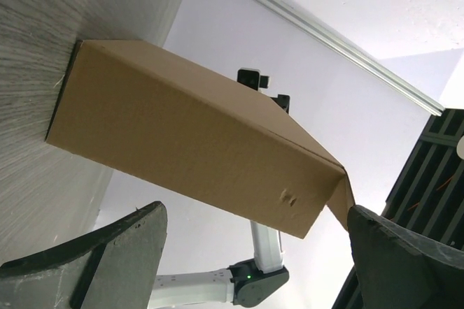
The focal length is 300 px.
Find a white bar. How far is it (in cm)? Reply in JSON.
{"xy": [290, 13], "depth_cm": 82.8}
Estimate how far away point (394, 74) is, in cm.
95.3
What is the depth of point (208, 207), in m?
0.95
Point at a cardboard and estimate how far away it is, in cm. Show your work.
Location: (161, 119)
Opposite edges: (65, 81), (350, 188)
Size in pixels = √((350 - 65)² + (188 - 81)²) = 304 px
Physical size ≈ 17.1 cm
Depth = focal length × physical size / size in pixels = 300 × 17.1 / 304 = 16.9 cm
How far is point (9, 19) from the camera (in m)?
0.09
